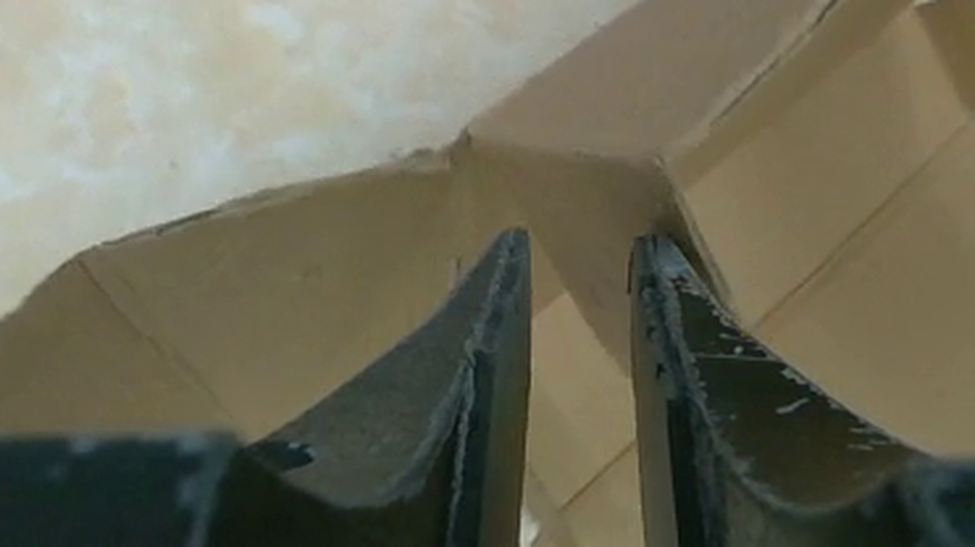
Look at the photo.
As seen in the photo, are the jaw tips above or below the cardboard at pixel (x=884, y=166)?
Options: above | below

below

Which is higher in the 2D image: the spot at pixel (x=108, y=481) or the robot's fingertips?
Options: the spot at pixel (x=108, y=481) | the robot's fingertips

the robot's fingertips

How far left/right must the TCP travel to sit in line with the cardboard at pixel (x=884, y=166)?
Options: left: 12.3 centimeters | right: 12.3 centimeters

right: 12.3 centimeters

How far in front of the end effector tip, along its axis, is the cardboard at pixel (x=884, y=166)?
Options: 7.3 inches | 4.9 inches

7.3 inches

